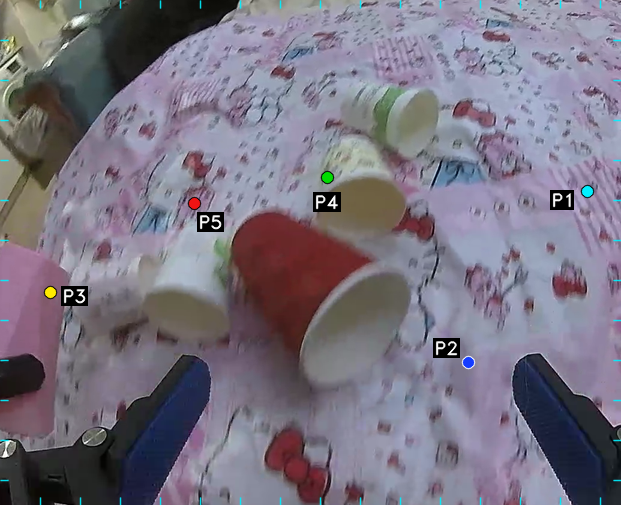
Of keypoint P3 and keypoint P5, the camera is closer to keypoint P3.
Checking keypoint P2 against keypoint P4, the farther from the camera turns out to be keypoint P4.
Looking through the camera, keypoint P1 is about 253mm away.
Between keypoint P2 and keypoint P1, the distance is 188mm.
